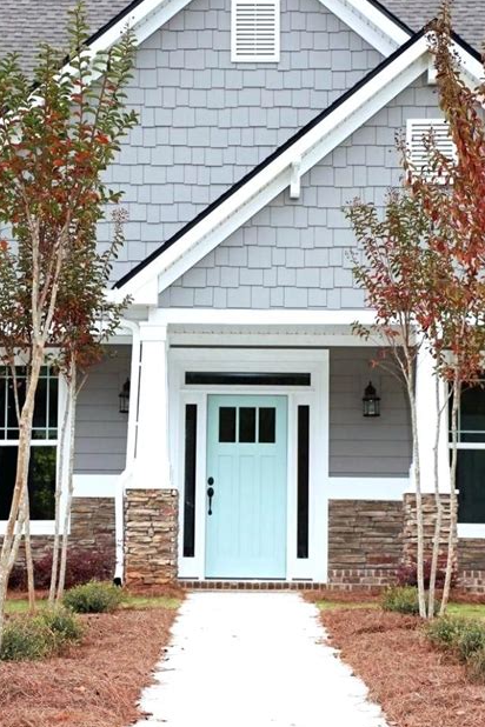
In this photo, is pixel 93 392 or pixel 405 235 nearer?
pixel 405 235

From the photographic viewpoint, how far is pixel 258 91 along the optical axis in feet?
58.4

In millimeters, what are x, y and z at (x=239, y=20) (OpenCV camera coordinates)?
(-39, -4576, 17907)

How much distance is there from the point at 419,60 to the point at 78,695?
33.0ft

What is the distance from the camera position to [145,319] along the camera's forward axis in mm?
15829

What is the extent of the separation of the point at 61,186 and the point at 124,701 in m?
3.37

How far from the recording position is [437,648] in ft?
32.8

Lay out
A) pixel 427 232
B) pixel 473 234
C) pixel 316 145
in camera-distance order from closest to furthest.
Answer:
pixel 473 234
pixel 427 232
pixel 316 145

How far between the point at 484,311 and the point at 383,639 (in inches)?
113

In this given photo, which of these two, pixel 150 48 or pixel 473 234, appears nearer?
pixel 473 234

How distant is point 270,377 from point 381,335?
3375mm

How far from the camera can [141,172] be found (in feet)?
57.5

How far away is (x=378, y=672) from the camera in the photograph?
9202mm

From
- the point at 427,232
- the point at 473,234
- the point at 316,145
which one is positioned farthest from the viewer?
the point at 316,145

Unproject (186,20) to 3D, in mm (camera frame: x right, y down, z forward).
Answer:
(-744, -4564, 17856)

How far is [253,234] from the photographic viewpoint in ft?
50.9

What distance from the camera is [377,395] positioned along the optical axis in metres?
17.1

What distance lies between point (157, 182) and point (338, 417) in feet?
12.7

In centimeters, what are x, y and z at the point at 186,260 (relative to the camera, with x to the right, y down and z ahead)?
(-64, -118, 1542)

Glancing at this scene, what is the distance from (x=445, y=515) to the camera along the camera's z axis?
49.4 feet

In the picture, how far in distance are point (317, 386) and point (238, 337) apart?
1.42m

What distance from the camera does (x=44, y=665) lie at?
349 inches
